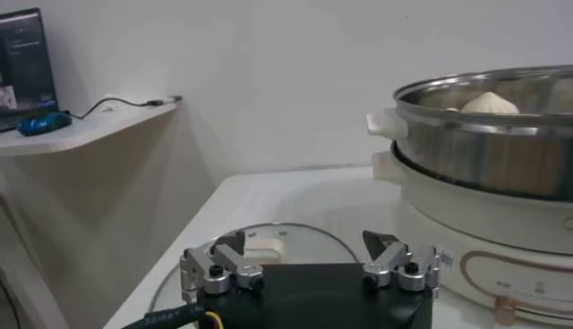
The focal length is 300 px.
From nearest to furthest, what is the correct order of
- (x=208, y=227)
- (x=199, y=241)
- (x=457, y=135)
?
(x=457, y=135) → (x=199, y=241) → (x=208, y=227)

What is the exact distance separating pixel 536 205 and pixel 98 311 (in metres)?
1.28

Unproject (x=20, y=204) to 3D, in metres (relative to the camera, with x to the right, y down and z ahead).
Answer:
(-0.825, 0.113, 0.892)

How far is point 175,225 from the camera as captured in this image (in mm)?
855

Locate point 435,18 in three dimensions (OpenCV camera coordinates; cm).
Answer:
(29.5, -30.1, 58.8)

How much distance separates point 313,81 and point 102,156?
23.76 inches

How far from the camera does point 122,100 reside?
2.298 feet

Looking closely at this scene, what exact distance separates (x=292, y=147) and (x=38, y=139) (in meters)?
0.49

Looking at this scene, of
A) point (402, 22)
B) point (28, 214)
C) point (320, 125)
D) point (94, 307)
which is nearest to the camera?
point (402, 22)

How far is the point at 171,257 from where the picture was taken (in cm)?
48.0

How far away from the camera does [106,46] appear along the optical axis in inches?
27.38

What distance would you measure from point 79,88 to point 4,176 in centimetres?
40.0

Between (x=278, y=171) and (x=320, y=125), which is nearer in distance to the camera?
(x=320, y=125)

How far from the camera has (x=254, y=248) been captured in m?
0.37

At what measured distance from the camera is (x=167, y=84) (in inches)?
28.01

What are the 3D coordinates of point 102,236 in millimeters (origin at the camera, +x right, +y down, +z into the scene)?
(-575, 213, 898)

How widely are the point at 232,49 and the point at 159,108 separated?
0.21 meters

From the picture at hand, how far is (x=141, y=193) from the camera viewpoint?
2.716ft

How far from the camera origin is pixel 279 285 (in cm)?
16.0

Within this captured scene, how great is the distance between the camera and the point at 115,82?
2.377 feet

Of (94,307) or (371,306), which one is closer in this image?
(371,306)

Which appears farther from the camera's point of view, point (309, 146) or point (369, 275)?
point (309, 146)

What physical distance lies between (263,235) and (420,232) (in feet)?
0.80
